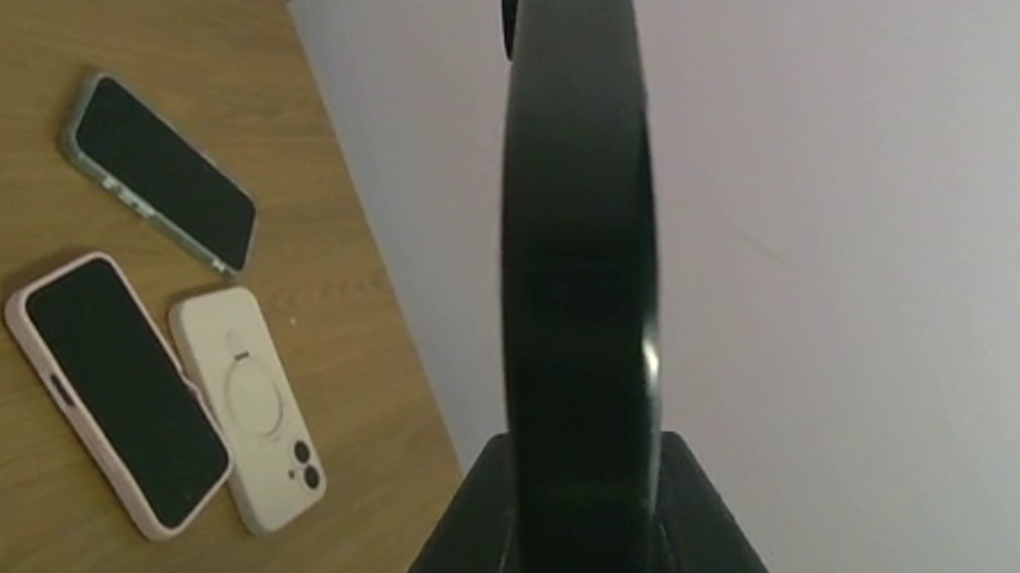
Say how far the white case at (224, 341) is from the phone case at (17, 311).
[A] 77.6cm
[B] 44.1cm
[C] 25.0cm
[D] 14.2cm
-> D
